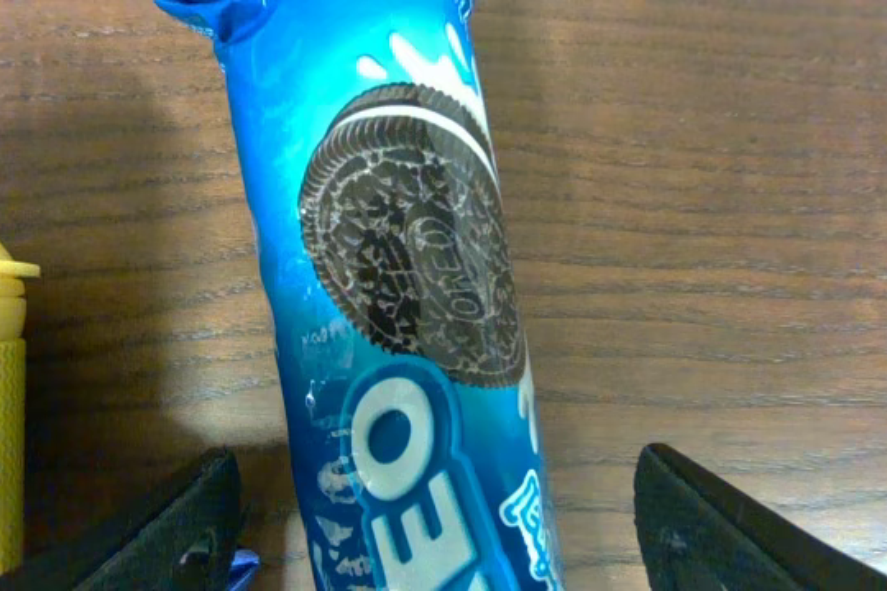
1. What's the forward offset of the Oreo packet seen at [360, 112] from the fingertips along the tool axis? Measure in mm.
6 mm.
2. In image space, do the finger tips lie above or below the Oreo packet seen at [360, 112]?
Below.
